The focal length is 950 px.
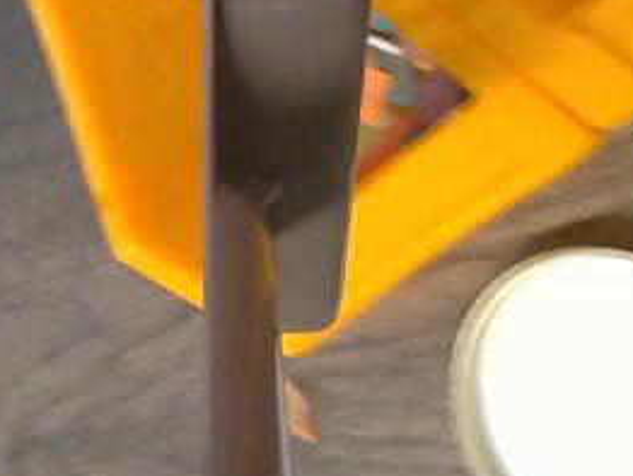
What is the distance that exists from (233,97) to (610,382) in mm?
162

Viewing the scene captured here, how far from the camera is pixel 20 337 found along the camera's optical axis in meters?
0.46

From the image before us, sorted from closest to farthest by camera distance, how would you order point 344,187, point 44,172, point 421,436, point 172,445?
point 344,187
point 421,436
point 172,445
point 44,172

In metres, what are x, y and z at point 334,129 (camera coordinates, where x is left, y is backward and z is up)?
(-0.002, -0.136, 0.016)

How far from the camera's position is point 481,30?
20.6 centimetres

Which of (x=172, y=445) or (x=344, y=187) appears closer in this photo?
(x=344, y=187)

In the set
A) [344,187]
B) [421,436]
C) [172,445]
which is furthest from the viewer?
[172,445]

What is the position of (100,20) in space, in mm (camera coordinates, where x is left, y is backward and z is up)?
(72, -305, 72)

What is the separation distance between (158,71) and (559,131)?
143mm

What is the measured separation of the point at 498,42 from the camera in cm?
20.7

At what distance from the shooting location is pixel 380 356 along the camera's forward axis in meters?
0.31

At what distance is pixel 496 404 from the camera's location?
0.28m

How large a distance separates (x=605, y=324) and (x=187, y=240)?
0.388 ft

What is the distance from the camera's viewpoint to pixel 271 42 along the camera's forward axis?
12.7cm

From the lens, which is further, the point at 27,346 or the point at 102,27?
the point at 27,346

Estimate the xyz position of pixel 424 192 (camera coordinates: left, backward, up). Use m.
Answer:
(-0.027, -0.244, 0.012)

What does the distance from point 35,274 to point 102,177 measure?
19.5 cm

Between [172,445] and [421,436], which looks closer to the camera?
[421,436]

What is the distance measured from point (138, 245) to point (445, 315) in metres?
0.10

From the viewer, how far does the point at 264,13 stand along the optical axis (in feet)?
0.41

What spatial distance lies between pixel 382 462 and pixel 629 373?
0.299ft

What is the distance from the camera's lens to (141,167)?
28.3 cm

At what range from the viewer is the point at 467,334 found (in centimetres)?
27.6
